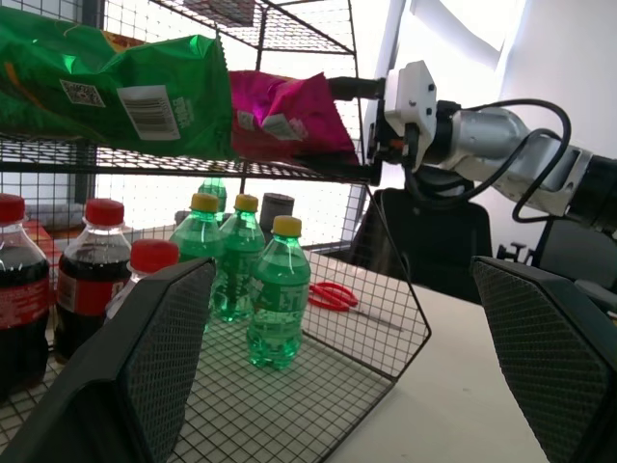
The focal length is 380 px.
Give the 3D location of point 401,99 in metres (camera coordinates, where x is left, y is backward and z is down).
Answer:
(-0.077, -0.311, -0.111)

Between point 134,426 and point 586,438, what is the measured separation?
0.075 m

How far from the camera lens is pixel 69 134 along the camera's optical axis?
0.210m

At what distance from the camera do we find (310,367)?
416mm

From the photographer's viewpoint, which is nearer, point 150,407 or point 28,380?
point 150,407

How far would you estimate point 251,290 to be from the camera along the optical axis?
383 millimetres

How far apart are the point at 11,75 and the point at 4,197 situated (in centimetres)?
14.0

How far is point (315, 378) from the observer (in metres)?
0.400

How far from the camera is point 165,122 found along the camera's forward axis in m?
0.197

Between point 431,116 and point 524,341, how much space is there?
10.78 inches

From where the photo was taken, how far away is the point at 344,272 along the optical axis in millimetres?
761

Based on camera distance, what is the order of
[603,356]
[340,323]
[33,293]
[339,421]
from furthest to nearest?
[340,323]
[339,421]
[33,293]
[603,356]

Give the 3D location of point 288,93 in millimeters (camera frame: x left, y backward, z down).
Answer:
(15, -289, -109)

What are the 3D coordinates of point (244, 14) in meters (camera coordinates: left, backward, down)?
(0.066, -0.393, -0.231)

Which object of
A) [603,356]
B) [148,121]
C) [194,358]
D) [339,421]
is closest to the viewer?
[603,356]

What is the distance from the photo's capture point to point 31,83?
17.0cm

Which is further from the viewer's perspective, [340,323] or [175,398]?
[340,323]

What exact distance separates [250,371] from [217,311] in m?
0.102

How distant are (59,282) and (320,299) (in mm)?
376

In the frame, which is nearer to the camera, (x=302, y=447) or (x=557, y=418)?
(x=557, y=418)

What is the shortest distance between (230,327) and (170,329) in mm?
404

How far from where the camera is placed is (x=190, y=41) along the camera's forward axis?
172mm

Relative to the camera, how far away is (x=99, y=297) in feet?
1.007
